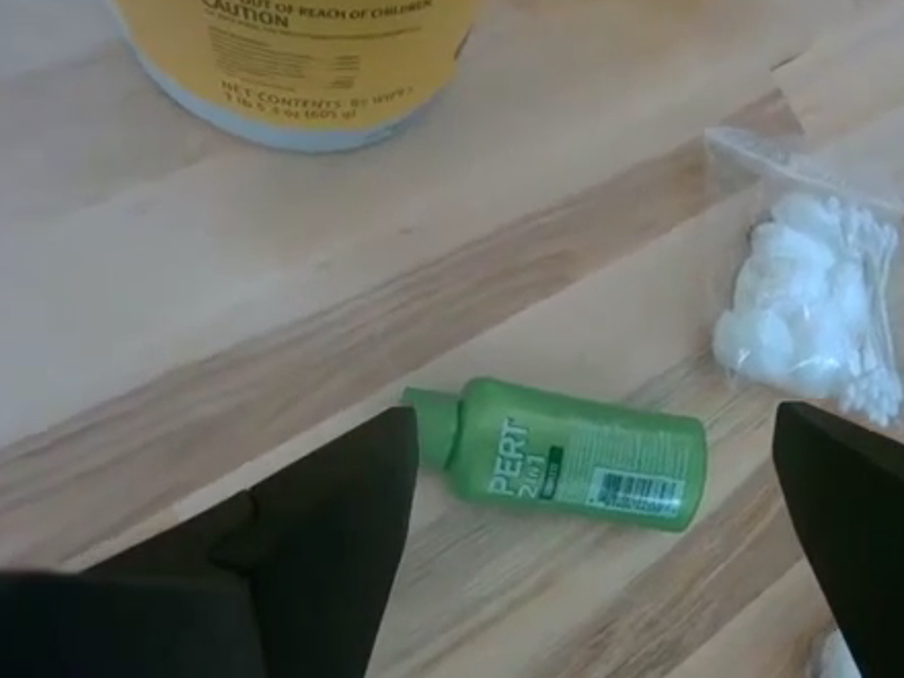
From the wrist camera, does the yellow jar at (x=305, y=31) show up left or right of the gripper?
left
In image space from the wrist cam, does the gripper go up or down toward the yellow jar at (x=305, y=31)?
up
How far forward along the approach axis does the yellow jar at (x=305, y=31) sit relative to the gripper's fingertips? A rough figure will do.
6 centimetres
